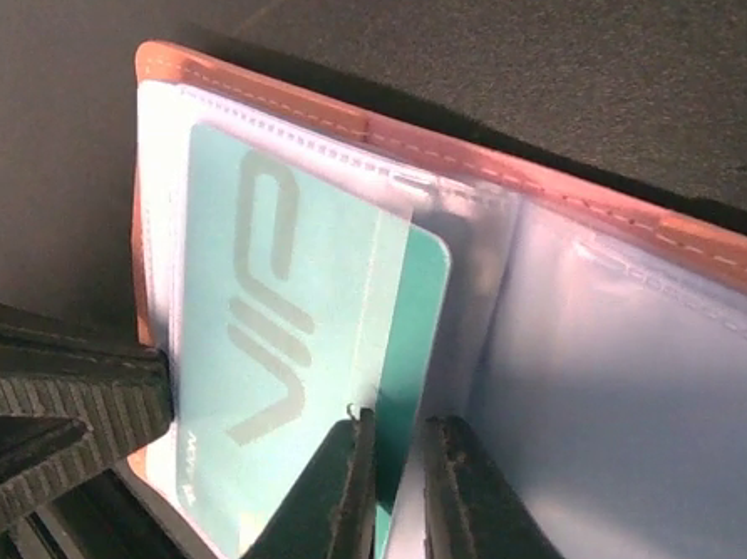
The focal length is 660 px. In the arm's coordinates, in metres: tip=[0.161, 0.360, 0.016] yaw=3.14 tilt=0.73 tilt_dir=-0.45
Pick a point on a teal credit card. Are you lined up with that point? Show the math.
Teal credit card: pixel (312, 288)
Where the gripper would land if lowered vertically: (400, 452)
Gap right in the image ≈ -0.013 m
Gap up in the image ≈ 0.023 m
Image right, in the arm's axes = (cos(yaw), sin(yaw)) = (cos(3.14), sin(3.14)) = (-1.000, 0.002)
Image up, in the arm's axes = (-sin(yaw), cos(yaw)) = (-0.002, -1.000)
Move = gap right × image right + gap up × image up = -0.013 × (-1.000, 0.002) + 0.023 × (-0.002, -1.000) = (0.013, -0.023) m
Goal = tip + move = (0.161, 0.360) + (0.013, -0.023) = (0.174, 0.337) m
Length of the move = √(0.013² + (-0.023)²) = 0.026 m
Lined up (within 0.02 m)? 0.026 ≥ 0.02, so no
